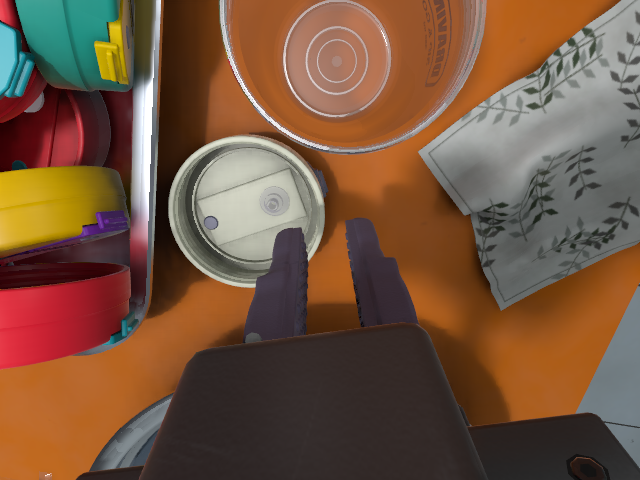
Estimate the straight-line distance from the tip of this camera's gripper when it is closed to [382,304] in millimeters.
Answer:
66

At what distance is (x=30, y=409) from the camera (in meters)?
0.290

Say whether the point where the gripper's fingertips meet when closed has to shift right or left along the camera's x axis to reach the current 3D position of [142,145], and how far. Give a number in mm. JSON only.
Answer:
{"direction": "left", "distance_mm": 86}

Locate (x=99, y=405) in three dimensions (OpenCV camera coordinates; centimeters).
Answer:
(-16.1, 12.1, 28.9)

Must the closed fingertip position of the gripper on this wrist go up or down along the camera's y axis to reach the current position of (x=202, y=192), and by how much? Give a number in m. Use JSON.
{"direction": "up", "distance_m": 0.028}

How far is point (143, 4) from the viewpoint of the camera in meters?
0.167

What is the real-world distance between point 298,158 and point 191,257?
0.266 ft

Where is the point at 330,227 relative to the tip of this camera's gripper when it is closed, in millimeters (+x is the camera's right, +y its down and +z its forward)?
(4, -8, 77)

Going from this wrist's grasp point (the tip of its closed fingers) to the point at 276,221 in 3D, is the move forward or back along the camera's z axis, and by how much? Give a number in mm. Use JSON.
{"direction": "forward", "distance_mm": 63}

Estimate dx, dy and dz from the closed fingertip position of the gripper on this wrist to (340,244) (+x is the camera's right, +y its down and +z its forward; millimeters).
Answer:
(10, 2, 80)

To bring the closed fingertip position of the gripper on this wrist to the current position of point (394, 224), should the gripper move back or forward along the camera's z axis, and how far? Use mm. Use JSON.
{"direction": "forward", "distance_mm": 76}

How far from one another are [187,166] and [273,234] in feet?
0.205

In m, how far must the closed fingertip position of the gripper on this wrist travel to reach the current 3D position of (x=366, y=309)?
0.065

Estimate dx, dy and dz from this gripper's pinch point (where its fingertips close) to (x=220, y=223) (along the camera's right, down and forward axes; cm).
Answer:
(-6.1, -1.0, 6.3)

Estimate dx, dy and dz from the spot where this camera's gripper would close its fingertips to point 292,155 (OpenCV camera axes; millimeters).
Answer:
(-17, -43, 32)

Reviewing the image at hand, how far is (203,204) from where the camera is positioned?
0.228m

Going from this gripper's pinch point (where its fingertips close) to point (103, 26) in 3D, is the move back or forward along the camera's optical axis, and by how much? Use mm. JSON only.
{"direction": "back", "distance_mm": 28}

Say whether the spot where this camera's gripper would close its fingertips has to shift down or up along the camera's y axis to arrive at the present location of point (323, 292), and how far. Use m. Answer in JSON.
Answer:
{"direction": "down", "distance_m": 0.034}

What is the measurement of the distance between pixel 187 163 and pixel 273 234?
64mm

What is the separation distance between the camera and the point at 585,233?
23.4 centimetres
